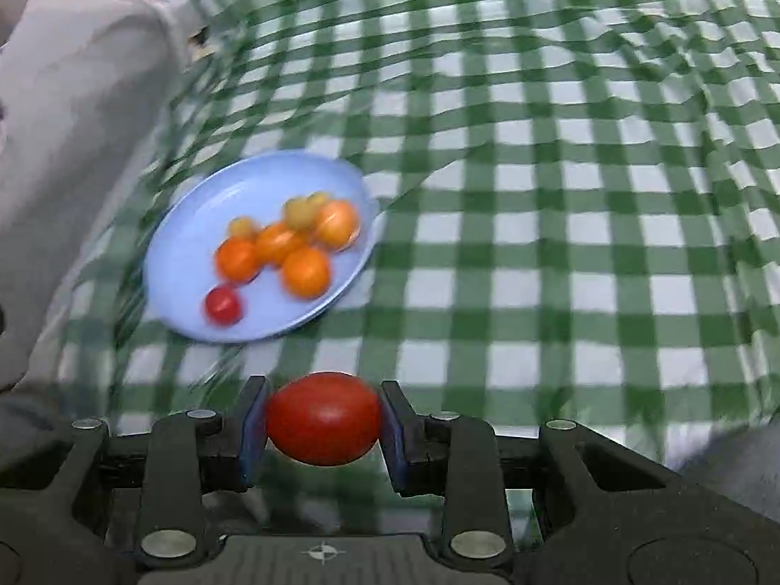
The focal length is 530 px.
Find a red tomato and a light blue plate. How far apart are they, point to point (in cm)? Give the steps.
Red tomato: pixel (323, 420), depth ≈ 12.4 cm
Light blue plate: pixel (252, 186), depth ≈ 47.9 cm
Difference in the image plane ≈ 13.1 cm
Depth difference = 47.9 - 12.4 = 35.5 cm
Distance = √(difference in the image plane² + depth difference²) = √(13.1² + 35.5²) = 37.8 cm
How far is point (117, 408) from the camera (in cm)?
38.7
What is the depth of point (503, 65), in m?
0.503
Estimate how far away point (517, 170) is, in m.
0.419
